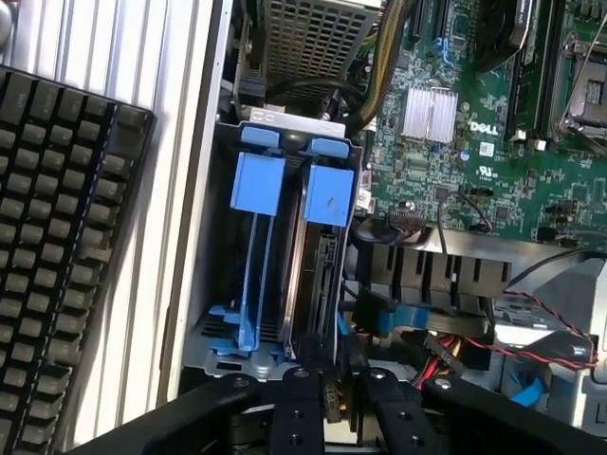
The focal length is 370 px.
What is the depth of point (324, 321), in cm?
18.4
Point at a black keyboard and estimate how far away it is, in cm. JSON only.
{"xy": [74, 144], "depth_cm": 28.2}
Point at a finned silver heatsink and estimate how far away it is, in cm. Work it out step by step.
Pixel: (431, 108)
Edge pixels: (426, 140), (432, 88)
Apparent size = √((432 − 426)² + (140 − 88)²) = 52 px
True size ≈ 4.4 cm
Distance from the camera = focal length × true size / apparent size = 370 × 4.4 / 52 = 31.3 cm
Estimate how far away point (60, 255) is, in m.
0.28
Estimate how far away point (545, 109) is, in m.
0.33
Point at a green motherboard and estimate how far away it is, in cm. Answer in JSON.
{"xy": [527, 179], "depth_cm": 33.4}
